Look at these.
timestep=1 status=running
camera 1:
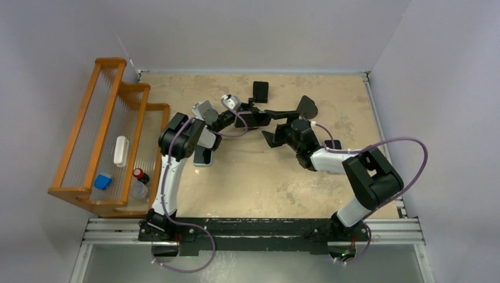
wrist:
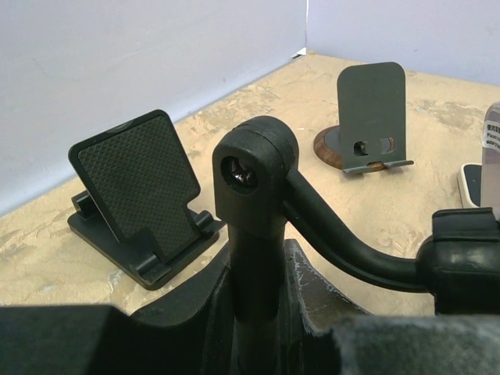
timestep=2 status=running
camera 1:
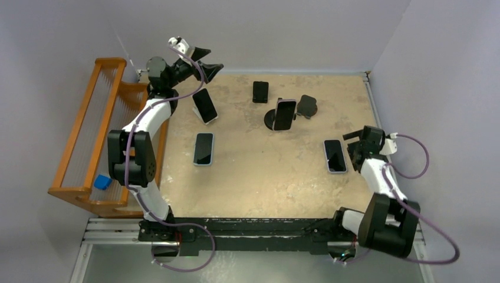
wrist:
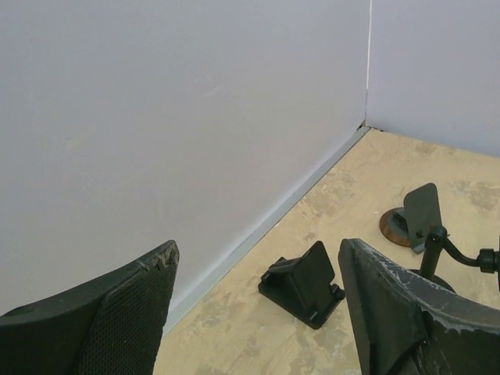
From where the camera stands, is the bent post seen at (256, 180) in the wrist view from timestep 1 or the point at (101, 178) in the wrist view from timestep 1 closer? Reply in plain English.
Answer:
Between the bent post seen at (256, 180) in the wrist view from timestep 1 and the point at (101, 178) in the wrist view from timestep 1, the lens is nearest to the bent post seen at (256, 180) in the wrist view from timestep 1.
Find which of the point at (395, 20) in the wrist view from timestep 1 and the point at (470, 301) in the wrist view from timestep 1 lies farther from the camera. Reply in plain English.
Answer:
From the camera's viewpoint, the farther of the point at (395, 20) in the wrist view from timestep 1 and the point at (470, 301) in the wrist view from timestep 1 is the point at (395, 20) in the wrist view from timestep 1.
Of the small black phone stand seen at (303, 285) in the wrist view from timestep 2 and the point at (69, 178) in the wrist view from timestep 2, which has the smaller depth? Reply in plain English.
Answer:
Comparing the small black phone stand seen at (303, 285) in the wrist view from timestep 2 with the point at (69, 178) in the wrist view from timestep 2, the nearer to the camera is the point at (69, 178) in the wrist view from timestep 2.
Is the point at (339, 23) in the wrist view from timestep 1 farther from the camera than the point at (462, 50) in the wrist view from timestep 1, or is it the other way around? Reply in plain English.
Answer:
Between the point at (339, 23) in the wrist view from timestep 1 and the point at (462, 50) in the wrist view from timestep 1, the object deeper in the scene is the point at (339, 23) in the wrist view from timestep 1.
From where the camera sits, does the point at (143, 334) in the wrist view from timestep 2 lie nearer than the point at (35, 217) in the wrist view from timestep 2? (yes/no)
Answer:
yes
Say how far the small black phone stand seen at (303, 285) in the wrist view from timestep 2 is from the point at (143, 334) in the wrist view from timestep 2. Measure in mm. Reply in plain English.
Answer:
The 3D distance between the small black phone stand seen at (303, 285) in the wrist view from timestep 2 and the point at (143, 334) in the wrist view from timestep 2 comes to 336 millimeters.
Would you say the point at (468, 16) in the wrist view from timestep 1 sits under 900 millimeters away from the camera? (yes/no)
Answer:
yes
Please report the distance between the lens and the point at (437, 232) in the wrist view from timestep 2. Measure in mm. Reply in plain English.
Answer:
The estimated depth of the point at (437, 232) in the wrist view from timestep 2 from the camera is 351 millimeters.
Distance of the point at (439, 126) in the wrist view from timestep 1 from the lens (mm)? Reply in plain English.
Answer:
Measured from the camera, the point at (439, 126) in the wrist view from timestep 1 is 396 millimeters away.
